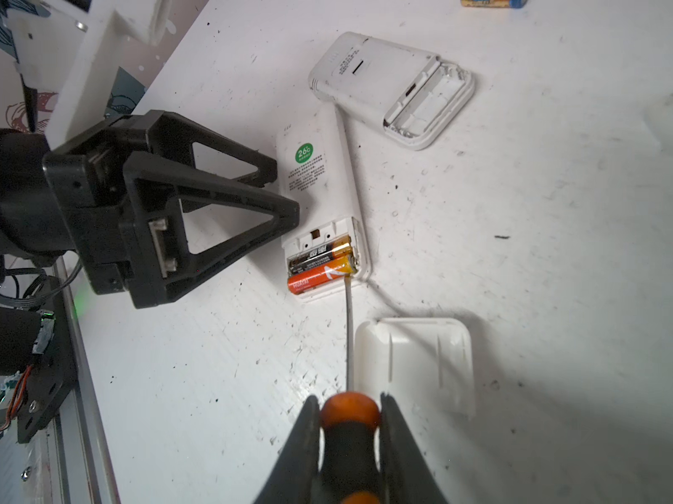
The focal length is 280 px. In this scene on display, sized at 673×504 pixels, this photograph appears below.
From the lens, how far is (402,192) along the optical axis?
16.7 centimetres

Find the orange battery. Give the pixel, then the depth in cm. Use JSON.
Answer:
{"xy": [319, 275], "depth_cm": 15.9}

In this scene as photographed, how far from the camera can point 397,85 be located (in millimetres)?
175

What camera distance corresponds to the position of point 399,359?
134 millimetres

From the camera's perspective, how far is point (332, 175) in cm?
17.6

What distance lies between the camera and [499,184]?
0.453 ft

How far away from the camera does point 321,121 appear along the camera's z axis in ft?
0.66

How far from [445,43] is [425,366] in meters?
0.20

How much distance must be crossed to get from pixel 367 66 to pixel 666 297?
7.78 inches

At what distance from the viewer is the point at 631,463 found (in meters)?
0.09

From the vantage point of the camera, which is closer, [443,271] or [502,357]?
[502,357]

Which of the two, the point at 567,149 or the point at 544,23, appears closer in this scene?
the point at 567,149

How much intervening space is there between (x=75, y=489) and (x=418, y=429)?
27.8 centimetres

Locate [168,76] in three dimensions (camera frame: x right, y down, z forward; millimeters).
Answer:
(-273, -269, 472)

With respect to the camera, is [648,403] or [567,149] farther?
[567,149]

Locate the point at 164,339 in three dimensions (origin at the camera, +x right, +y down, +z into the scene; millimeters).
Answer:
(-138, 67, 238)

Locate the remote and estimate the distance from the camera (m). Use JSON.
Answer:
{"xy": [315, 183], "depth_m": 0.181}

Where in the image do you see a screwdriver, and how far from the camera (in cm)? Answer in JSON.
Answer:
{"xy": [348, 440], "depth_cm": 7.9}

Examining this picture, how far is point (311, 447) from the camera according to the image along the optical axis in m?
0.07

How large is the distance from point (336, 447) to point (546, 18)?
0.746 feet
